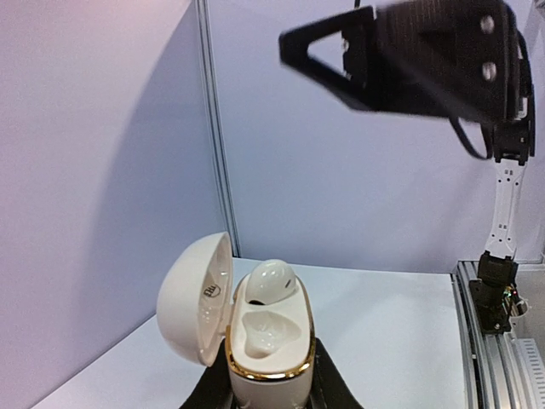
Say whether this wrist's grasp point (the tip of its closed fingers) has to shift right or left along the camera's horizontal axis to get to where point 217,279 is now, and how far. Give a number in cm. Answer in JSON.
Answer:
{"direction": "left", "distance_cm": 1.7}

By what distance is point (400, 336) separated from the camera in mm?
494

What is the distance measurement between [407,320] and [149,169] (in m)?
0.69

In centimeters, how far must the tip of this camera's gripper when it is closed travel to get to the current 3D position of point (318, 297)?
62.4

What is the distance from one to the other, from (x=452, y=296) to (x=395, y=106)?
0.62 m

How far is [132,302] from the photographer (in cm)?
60.6

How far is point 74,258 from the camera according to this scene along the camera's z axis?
0.48 m

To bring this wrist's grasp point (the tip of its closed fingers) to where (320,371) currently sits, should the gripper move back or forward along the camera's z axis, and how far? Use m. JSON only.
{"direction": "back", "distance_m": 0.021}

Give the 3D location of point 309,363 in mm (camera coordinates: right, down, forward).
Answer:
(10, 41, 64)

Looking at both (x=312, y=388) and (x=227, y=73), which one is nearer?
(x=312, y=388)

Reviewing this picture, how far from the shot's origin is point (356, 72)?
0.502ft

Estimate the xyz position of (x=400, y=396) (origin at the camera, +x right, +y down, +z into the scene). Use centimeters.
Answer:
(20.9, 31.3, 35.7)

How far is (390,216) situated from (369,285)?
0.20 meters

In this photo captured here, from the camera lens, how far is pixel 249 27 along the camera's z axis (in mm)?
764

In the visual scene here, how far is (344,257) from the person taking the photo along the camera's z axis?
2.796 feet

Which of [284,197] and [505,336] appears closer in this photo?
[505,336]

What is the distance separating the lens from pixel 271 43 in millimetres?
758

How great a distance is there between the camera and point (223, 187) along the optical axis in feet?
3.10

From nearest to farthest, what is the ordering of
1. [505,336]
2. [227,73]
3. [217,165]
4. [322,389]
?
[322,389], [505,336], [227,73], [217,165]

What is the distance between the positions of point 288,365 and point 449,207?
2.562ft

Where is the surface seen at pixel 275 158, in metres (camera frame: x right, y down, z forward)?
(0.016, -0.126, 0.856)

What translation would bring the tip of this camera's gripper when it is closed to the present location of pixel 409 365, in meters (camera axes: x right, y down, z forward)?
(0.247, 0.240, 0.325)

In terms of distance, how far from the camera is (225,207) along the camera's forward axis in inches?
37.91

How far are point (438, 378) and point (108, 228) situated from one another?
703 mm

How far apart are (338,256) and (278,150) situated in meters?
0.37

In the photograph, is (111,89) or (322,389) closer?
(322,389)

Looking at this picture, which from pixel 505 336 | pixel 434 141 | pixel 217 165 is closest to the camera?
pixel 505 336
